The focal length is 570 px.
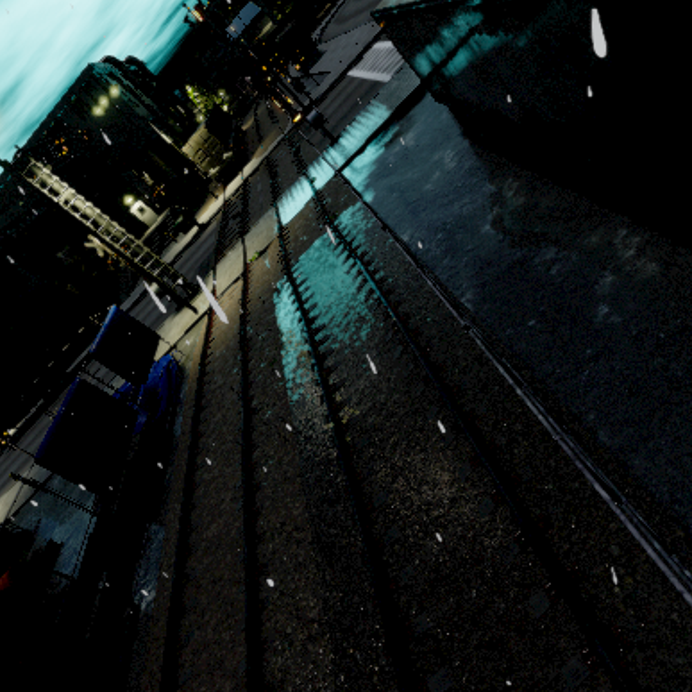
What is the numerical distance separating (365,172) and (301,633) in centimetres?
1714

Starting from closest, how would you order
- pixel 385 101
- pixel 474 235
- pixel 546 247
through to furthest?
pixel 546 247
pixel 474 235
pixel 385 101

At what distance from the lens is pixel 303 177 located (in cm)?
2860

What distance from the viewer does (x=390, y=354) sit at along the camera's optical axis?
11.1 metres

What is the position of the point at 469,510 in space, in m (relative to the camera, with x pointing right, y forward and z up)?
(1.57, 6.98, -2.09)

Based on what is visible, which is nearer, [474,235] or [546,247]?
[546,247]

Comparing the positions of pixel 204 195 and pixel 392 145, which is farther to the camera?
pixel 204 195

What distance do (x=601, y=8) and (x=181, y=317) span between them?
25.6 metres

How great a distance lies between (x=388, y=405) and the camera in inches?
394

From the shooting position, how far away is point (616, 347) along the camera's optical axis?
7.53m

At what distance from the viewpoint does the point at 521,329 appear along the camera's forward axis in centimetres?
918

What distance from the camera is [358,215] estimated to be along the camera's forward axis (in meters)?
18.5

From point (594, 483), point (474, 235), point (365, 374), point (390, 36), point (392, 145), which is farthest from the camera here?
point (392, 145)

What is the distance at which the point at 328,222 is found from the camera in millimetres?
19411

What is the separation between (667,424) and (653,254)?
310 cm

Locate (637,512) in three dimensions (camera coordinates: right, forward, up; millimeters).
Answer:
(2929, 5341, -1661)

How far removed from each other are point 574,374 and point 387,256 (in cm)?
764

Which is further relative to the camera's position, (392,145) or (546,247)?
(392,145)

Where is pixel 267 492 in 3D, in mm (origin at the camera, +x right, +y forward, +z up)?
(-1511, 11228, -2887)

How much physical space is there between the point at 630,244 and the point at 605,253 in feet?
1.36

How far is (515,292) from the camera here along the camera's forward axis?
10.1m

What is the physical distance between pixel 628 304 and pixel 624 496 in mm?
3316

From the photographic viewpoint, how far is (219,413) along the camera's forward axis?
1621 centimetres
